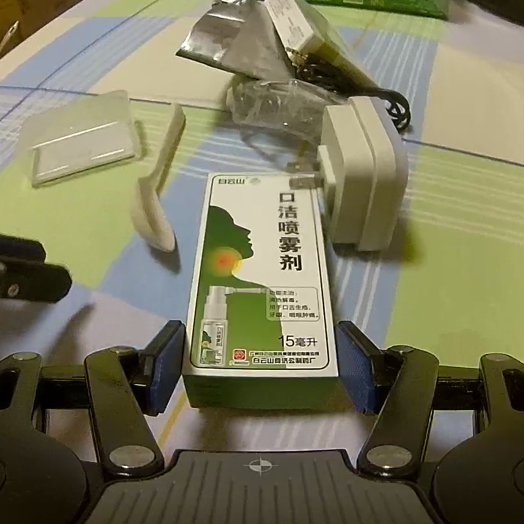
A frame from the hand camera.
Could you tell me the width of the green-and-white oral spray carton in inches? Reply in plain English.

Best guess: 1.9 in.

